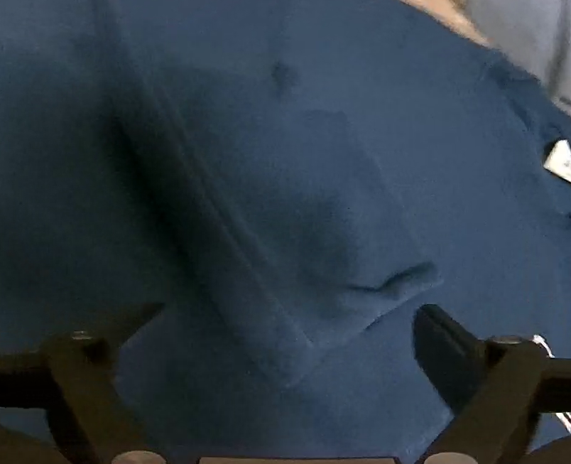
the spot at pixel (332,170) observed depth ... 284 mm
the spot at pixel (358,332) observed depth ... 249 mm
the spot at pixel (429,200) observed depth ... 312 mm
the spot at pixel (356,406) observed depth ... 231 mm
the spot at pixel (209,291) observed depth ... 230 mm
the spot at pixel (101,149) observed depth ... 228 mm
